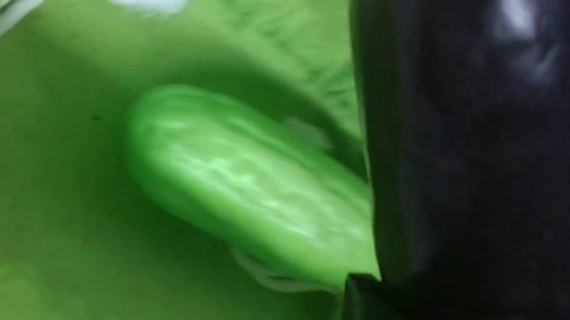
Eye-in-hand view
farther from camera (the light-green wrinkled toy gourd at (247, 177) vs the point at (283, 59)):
The point at (283, 59)
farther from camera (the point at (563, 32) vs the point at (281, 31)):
The point at (281, 31)
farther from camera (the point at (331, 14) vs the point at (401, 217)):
The point at (331, 14)
